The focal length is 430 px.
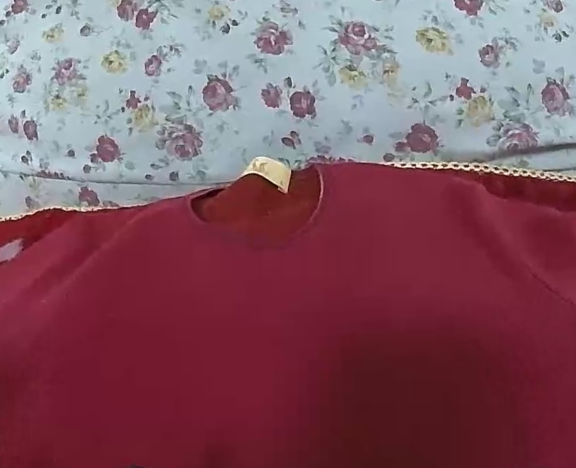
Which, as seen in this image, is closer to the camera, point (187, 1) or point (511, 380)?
point (511, 380)

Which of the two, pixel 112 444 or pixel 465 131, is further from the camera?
pixel 465 131

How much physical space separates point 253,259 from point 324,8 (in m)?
0.210

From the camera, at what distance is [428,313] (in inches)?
7.10

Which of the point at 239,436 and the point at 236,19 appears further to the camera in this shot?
the point at 236,19

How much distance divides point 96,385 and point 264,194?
6.45 inches

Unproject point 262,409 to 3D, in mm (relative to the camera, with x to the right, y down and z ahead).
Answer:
(-10, 64, 148)

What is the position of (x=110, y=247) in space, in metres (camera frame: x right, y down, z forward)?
(-0.099, 0.003, 0.228)

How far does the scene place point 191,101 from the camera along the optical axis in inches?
13.12

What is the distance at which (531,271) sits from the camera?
0.193 metres

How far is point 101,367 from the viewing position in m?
0.165

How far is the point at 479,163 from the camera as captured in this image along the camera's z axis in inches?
12.21

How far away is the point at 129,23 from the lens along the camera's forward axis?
0.333 m

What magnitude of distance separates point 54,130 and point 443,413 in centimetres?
39.2

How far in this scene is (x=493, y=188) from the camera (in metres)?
0.292

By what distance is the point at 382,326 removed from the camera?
0.176 metres

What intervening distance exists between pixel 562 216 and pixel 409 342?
0.444 ft

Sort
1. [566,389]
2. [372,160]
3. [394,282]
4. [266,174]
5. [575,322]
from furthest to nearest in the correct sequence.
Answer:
[372,160]
[266,174]
[394,282]
[575,322]
[566,389]

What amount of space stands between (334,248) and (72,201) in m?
0.282

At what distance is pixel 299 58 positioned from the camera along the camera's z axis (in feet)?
1.020

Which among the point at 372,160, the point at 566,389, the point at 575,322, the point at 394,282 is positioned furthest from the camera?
the point at 372,160

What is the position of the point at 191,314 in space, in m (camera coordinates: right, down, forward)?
(-0.044, 0.035, 0.190)

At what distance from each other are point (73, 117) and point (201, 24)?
0.139 m
